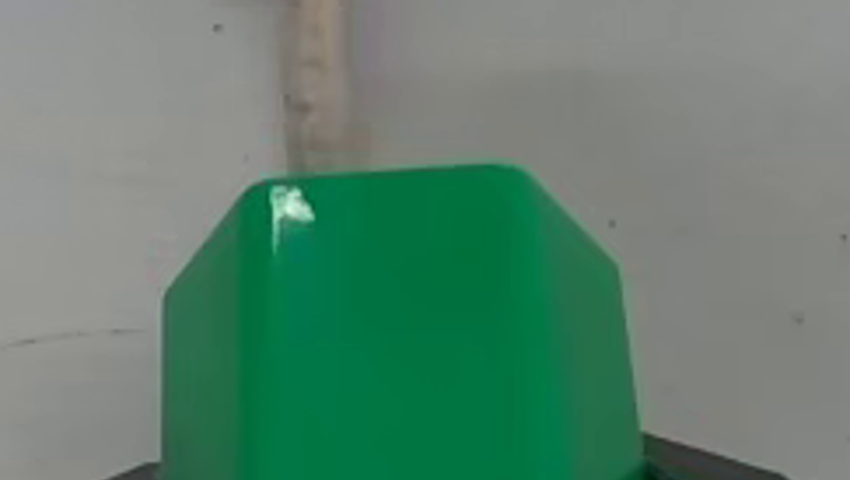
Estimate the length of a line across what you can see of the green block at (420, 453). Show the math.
True size ≈ 3.0 cm
Edge pixels: (165, 466), (636, 443)
Apparent size = √((636 − 165)² + (466 − 443)²) = 472 px
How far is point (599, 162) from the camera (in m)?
0.114
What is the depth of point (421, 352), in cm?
8.0
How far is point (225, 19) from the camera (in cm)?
12.0
